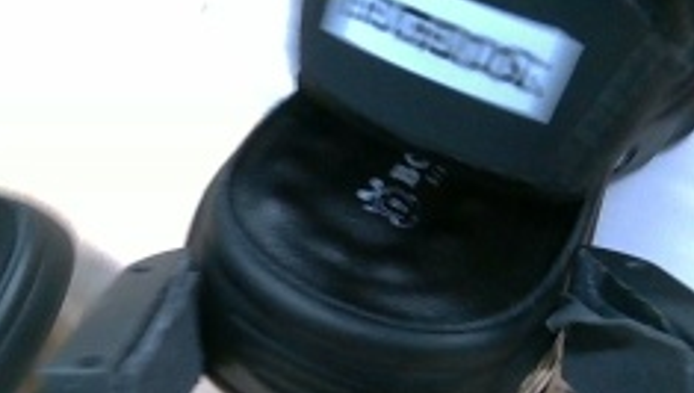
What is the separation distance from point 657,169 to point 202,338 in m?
0.134

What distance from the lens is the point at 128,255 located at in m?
0.157

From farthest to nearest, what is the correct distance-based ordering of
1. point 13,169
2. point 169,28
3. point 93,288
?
1. point 169,28
2. point 13,169
3. point 93,288

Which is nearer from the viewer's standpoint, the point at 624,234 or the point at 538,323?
the point at 538,323

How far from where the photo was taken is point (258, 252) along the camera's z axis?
0.085 metres

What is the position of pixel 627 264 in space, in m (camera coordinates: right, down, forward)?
(0.039, 0.010, 0.089)

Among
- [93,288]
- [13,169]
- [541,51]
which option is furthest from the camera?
[13,169]

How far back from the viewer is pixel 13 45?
209 mm

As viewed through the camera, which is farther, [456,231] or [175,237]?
[175,237]

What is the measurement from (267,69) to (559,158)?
0.128 metres

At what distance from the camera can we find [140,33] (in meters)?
0.215

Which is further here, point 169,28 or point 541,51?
point 169,28

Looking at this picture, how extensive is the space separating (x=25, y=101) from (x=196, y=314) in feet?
0.442

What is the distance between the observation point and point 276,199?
0.091 meters

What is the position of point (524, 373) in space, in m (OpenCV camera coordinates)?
(0.024, 0.024, 0.086)

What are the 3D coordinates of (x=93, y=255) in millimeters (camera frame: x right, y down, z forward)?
(-63, 15, 157)

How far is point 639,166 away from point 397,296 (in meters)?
0.114

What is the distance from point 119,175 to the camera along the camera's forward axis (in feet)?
0.571

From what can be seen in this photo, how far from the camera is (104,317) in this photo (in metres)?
0.076

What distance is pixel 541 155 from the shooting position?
8.0cm

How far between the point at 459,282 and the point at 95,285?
0.100 m

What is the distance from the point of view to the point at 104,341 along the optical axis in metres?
0.070

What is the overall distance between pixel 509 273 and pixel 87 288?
0.347 feet
